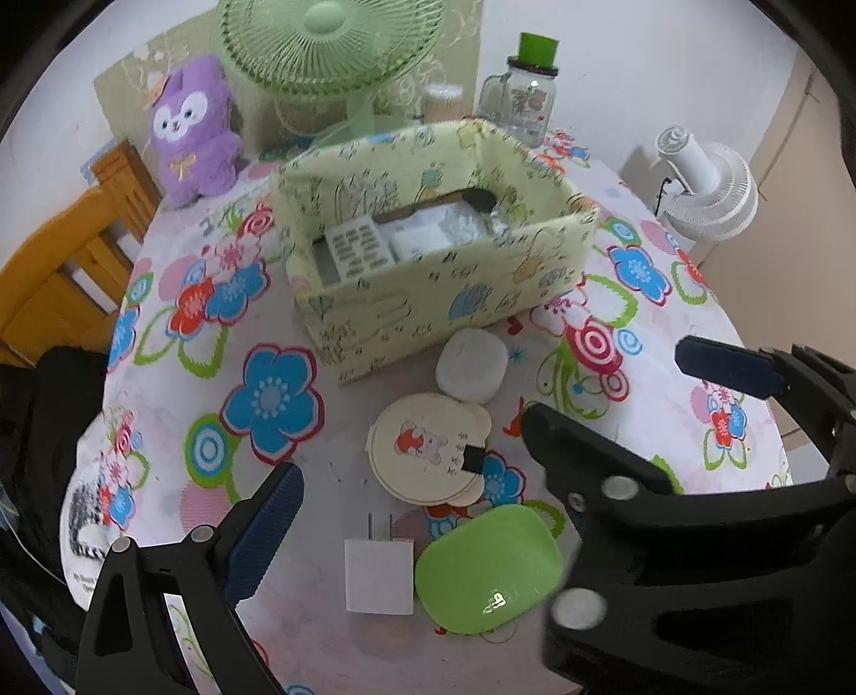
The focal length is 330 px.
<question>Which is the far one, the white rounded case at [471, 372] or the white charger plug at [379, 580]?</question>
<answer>The white rounded case</answer>
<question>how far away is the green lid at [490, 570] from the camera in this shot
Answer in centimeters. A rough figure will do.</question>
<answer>Approximately 17 centimeters</answer>
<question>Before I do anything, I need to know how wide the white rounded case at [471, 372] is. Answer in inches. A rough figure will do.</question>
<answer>Approximately 2 inches</answer>
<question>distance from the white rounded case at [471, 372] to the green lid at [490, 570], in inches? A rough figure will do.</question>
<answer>Approximately 5 inches</answer>
